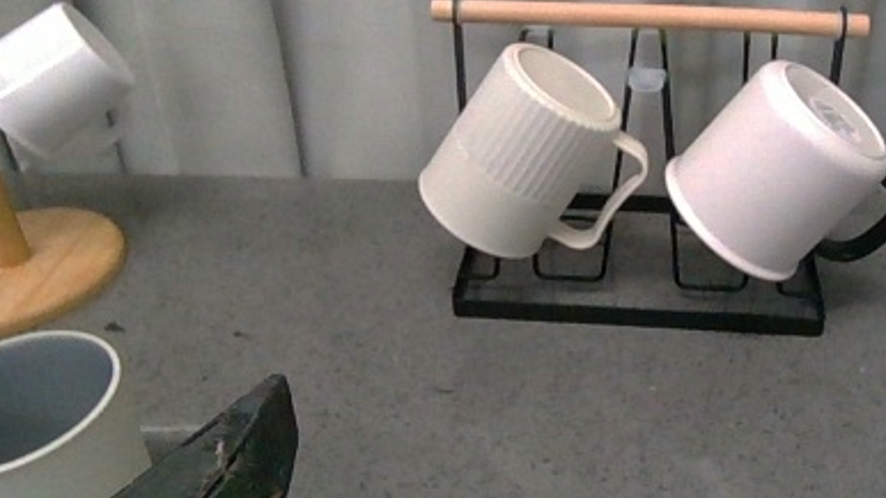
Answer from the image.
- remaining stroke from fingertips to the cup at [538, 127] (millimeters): 363
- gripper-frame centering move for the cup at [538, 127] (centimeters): left by 3 / down by 14
